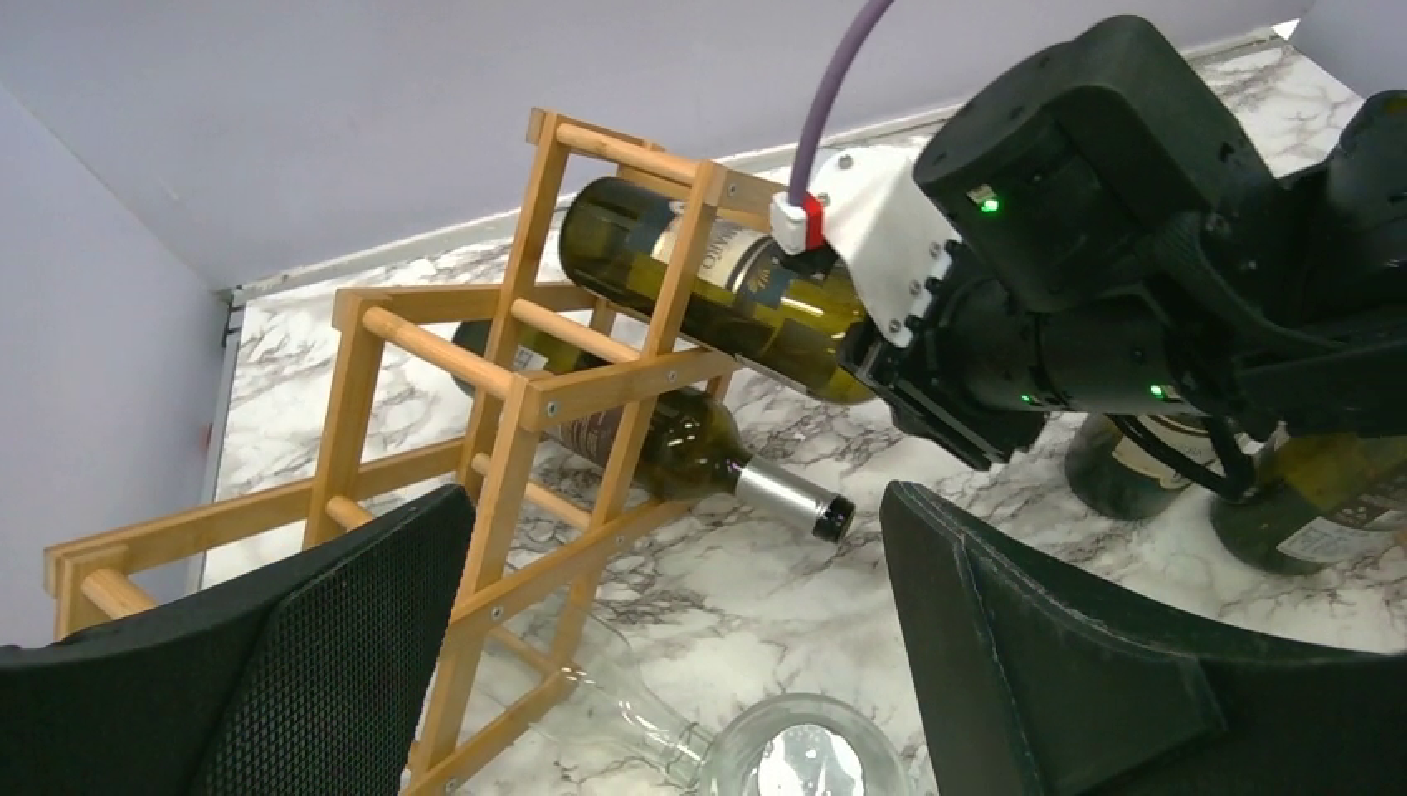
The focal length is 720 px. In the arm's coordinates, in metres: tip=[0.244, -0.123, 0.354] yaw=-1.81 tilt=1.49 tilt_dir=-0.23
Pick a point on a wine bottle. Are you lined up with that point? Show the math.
Wine bottle: pixel (1321, 514)
Where the gripper would land if it went straight down: (730, 717)
Gap right in the image ~ 0.327 m
Gap up in the image ~ 0.106 m
Image right, in the arm's axes = (cos(yaw), sin(yaw)) = (cos(-1.81), sin(-1.81)) = (-0.237, -0.972)
Image up, in the arm's axes = (-sin(yaw), cos(yaw)) = (0.972, -0.237)
Move = gap right * image right + gap up * image up = 0.327 * (-0.237, -0.972) + 0.106 * (0.972, -0.237) = (0.026, -0.343) m
New position = tip + move = (0.244, -0.123) + (0.026, -0.343) = (0.270, -0.466) m
Distance to move = sqrt(0.026**2 + (-0.343)**2) = 0.344 m
Lined up (within 0.02 m)? 0.344 >= 0.02, so no
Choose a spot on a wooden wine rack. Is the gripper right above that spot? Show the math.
Wooden wine rack: pixel (525, 402)
Where the gripper would land if it went straight down: (730, 717)
Gap right in the image ~ -0.078 m
Gap up in the image ~ 0.104 m
Image right, in the arm's axes = (cos(yaw), sin(yaw)) = (cos(-1.81), sin(-1.81)) = (-0.237, -0.972)
Image up, in the arm's axes = (-sin(yaw), cos(yaw)) = (0.972, -0.237)
Move = gap right * image right + gap up * image up = -0.078 * (-0.237, -0.972) + 0.104 * (0.972, -0.237) = (0.120, 0.051) m
New position = tip + move = (0.244, -0.123) + (0.120, 0.051) = (0.364, -0.072) m
Distance to move = sqrt(0.120**2 + 0.051**2) = 0.130 m
Lined up (within 0.02 m)? 0.130 >= 0.02, so no
